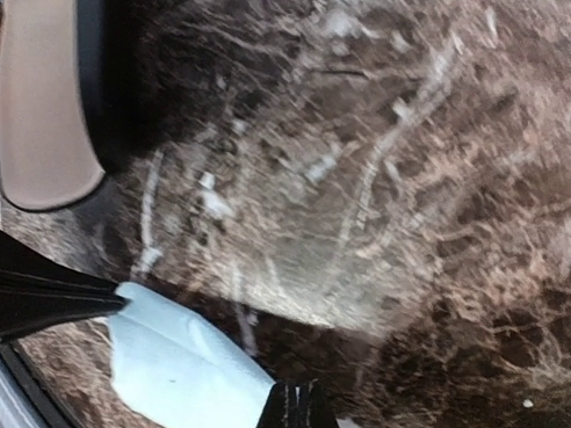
Find out if pixel (x=243, y=128) is farther than 0.077 m from the camera -> yes
Would the open black case seen at (x=45, y=92) be more than 0.41 m from the camera in this shot? -> no
Pick the nearer of pixel (x=436, y=255) and pixel (x=159, y=122). -> pixel (x=436, y=255)
